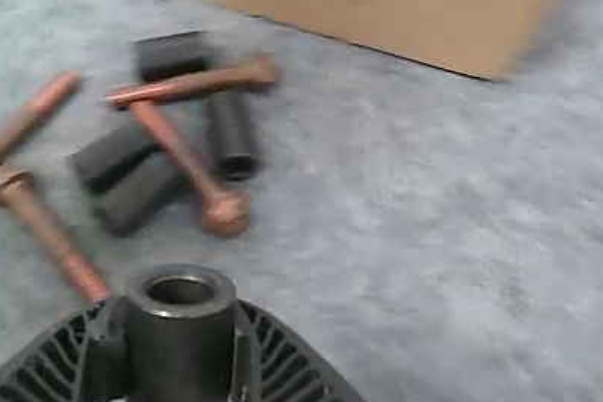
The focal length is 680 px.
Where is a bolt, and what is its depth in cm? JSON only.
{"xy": [257, 74], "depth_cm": 29.7}
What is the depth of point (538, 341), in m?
0.245
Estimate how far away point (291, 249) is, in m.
0.265
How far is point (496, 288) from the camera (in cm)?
25.6
